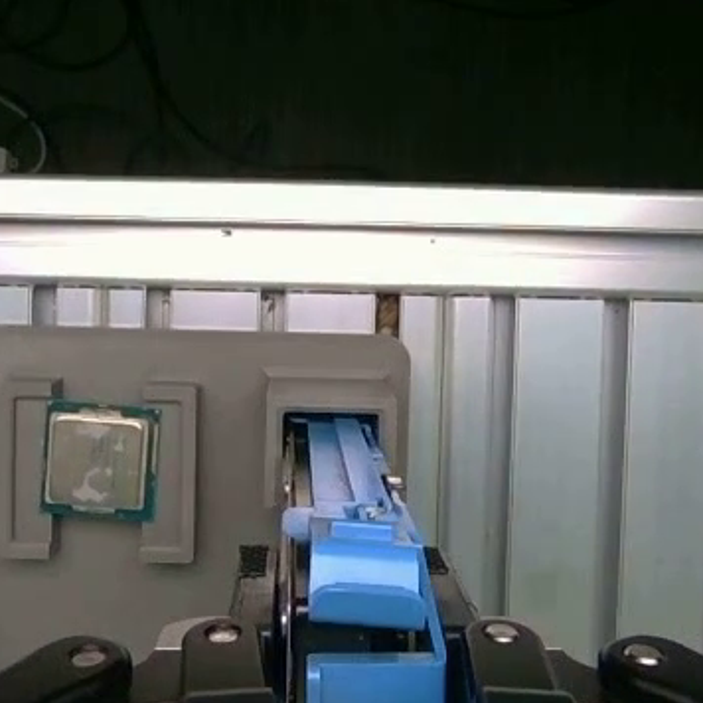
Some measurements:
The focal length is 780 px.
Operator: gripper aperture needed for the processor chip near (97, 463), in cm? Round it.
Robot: Approx. 4 centimeters.
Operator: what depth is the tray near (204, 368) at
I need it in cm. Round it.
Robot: Approx. 26 centimeters.
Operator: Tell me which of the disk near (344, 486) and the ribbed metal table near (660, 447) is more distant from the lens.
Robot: The ribbed metal table.
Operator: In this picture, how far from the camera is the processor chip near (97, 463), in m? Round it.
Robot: Approx. 0.25 meters.
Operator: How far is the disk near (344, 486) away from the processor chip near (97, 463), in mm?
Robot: Approx. 113 millimeters.
